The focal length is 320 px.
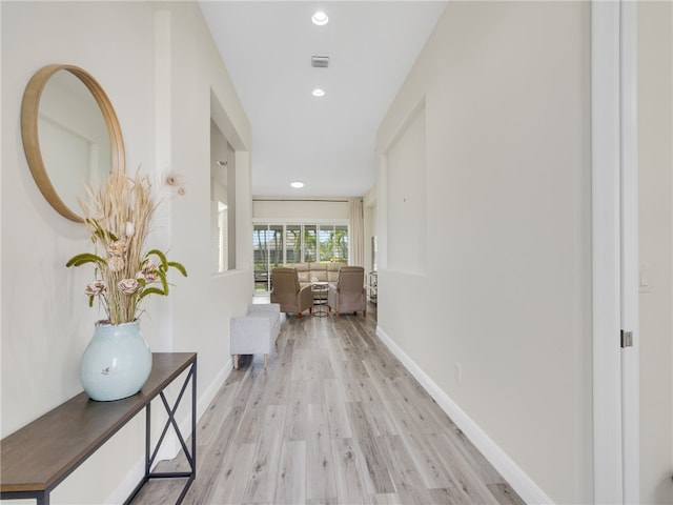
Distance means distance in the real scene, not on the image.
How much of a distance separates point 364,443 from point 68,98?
217 centimetres

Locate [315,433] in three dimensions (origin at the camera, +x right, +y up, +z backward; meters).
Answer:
(-0.13, -1.14, -2.02)

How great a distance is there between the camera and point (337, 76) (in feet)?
10.1

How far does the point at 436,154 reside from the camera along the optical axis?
2480mm

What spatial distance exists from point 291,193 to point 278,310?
4.98 m

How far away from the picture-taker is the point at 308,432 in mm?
2033

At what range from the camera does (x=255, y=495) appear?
151 cm

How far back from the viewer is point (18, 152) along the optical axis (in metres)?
0.95

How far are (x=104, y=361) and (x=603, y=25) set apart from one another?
2072mm

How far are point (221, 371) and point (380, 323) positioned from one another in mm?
2258

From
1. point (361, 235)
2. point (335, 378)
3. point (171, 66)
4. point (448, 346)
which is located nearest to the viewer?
point (171, 66)

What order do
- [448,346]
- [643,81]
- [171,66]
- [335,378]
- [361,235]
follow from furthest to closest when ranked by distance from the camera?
1. [361,235]
2. [335,378]
3. [448,346]
4. [171,66]
5. [643,81]

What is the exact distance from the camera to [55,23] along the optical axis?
109 centimetres

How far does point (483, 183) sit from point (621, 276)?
0.89 meters

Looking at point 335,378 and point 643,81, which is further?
point 335,378

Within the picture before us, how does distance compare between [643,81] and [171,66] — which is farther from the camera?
[171,66]

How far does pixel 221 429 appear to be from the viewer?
2078 mm

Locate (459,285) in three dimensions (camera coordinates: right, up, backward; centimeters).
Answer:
(81, -22, -212)

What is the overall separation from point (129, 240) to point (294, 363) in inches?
99.7

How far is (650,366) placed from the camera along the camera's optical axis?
1156mm

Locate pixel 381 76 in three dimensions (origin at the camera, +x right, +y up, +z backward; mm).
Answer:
(435, 1715, -3121)

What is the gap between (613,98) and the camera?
1098 millimetres

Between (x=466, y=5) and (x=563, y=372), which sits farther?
(x=466, y=5)
